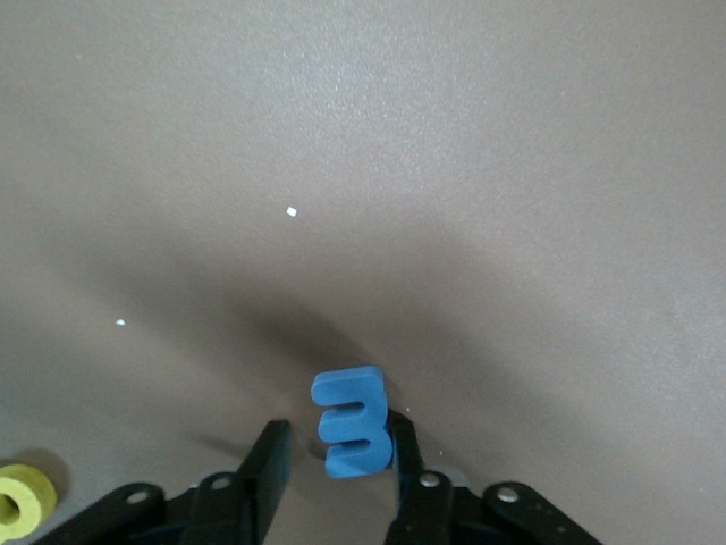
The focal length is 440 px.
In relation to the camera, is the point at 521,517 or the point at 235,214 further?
the point at 235,214

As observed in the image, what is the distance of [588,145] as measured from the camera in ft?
0.46

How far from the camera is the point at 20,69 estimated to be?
0.13 meters

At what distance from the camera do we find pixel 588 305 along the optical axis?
5.87 inches

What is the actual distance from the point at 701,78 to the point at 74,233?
20.5 centimetres

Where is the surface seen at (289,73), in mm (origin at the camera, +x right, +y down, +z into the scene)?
(-23, -62, 134)

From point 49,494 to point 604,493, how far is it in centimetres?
20.3

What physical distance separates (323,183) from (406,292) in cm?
4.5

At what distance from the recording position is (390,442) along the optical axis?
0.15 m

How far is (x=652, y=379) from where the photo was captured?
0.507 ft

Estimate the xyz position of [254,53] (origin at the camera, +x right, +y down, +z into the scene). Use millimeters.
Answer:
(-34, -68, 133)

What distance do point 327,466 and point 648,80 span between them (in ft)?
0.54

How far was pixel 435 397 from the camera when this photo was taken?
0.507ft

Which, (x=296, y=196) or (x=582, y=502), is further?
(x=582, y=502)

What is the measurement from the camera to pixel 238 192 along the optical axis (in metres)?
0.14

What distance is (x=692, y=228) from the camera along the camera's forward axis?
145 millimetres

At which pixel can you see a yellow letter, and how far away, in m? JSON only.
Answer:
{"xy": [23, 500], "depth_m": 0.153}

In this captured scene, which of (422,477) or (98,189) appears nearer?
(422,477)
